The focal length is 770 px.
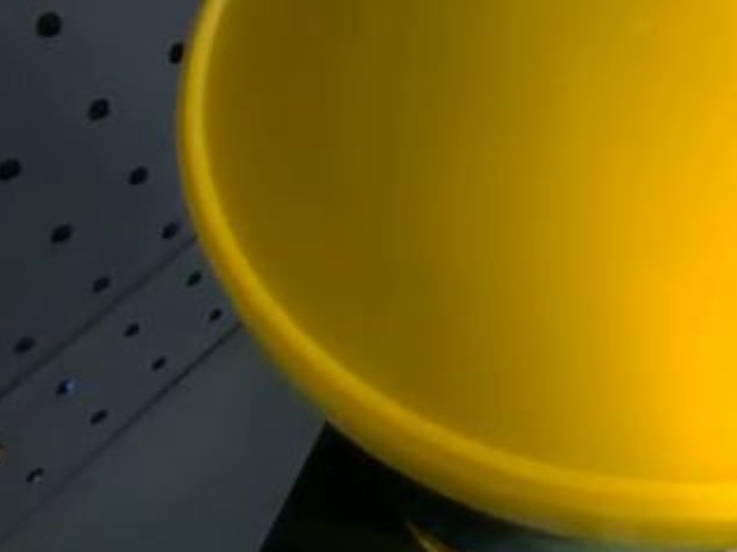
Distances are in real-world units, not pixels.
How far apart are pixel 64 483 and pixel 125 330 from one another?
5.7 cm

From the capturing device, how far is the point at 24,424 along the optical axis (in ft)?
0.81

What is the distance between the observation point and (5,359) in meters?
0.23

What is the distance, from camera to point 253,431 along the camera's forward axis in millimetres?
266

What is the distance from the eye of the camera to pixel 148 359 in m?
0.27

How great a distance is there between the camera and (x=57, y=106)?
0.662 feet

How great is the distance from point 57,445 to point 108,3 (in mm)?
138

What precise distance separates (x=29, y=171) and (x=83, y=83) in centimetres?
2.6

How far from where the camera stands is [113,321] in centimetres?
25.0

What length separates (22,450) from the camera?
249mm

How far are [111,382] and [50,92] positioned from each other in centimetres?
10.0

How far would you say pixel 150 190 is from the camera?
0.23m

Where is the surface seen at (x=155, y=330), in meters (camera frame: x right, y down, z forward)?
(-0.067, 0.019, 0.263)

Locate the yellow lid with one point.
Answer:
[642, 214]

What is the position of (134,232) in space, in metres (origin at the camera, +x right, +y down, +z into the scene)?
(-0.066, -0.012, 0.239)
